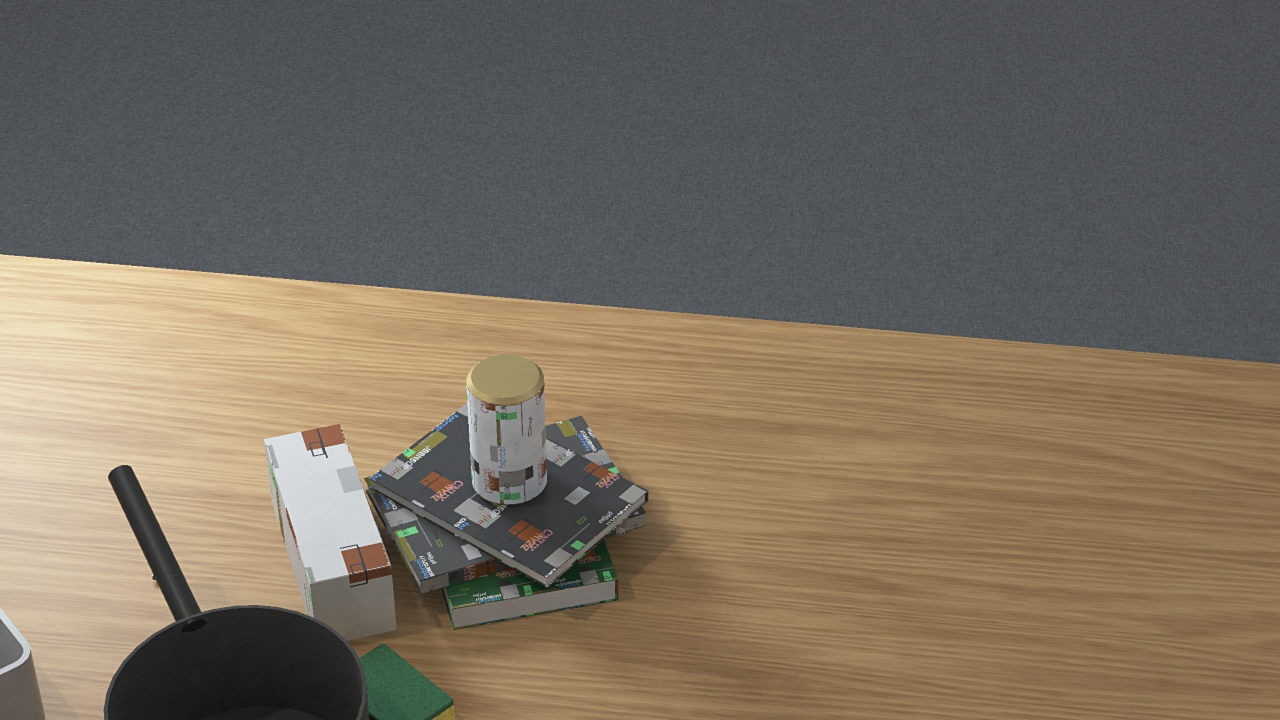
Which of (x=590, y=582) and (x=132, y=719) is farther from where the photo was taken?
(x=590, y=582)

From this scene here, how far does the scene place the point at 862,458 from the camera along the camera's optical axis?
2294mm

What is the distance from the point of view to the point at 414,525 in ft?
7.092

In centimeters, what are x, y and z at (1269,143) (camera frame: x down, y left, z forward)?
(-37.5, -108.9, 430.0)

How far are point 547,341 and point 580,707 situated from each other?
1.595ft

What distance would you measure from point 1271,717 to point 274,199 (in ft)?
8.112

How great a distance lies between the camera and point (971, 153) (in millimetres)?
4276

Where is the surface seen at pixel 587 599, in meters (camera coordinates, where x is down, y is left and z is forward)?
(0.206, 0.045, 2.142)

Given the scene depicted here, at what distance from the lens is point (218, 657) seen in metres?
2.006

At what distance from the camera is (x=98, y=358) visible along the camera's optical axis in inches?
94.75

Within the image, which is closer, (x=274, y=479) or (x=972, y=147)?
(x=274, y=479)

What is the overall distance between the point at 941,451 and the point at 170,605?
73.5 centimetres

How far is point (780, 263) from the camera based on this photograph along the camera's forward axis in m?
4.030

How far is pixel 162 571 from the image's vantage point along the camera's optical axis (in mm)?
2000

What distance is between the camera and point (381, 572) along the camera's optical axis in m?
2.074

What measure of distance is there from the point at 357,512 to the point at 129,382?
1.219 feet

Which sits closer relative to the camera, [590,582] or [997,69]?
[590,582]
